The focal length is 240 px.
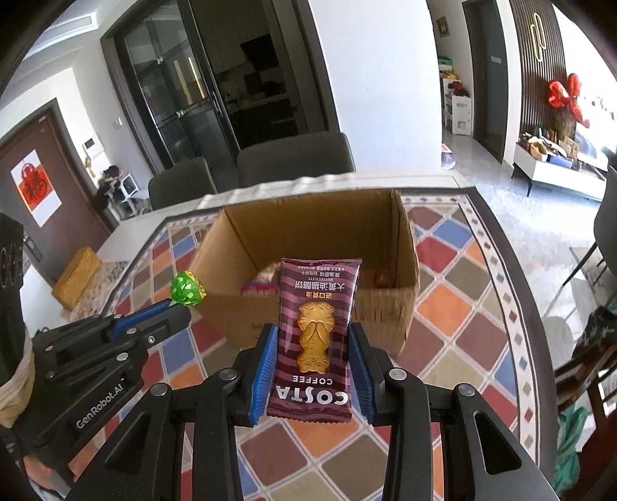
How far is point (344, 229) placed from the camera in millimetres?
307

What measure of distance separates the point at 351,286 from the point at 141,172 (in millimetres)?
2236

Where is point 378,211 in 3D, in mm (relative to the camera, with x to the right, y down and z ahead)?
(82, -66, 278)

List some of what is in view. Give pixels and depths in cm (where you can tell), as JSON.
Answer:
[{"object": "lollipop", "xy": [187, 294], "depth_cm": 14.6}, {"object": "maroon Costa Coffee biscuit packet", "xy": [316, 332], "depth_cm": 11.6}, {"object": "yellow box", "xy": [77, 276]}]

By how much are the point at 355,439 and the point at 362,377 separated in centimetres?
20.6

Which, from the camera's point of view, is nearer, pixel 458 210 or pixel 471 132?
pixel 458 210

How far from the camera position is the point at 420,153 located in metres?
1.181

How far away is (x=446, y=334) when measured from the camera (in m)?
0.269

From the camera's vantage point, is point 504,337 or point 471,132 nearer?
point 504,337

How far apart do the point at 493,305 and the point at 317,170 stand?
56.7 cm

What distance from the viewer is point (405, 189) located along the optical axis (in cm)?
51.4

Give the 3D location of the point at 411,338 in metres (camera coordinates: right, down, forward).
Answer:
(0.130, 0.096, 0.280)

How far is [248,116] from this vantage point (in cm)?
281.6

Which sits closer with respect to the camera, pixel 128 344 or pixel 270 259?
pixel 128 344

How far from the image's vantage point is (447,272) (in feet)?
1.092

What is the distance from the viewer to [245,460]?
0.691 ft

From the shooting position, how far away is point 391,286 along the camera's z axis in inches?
12.59

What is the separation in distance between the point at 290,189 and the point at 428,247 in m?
0.396
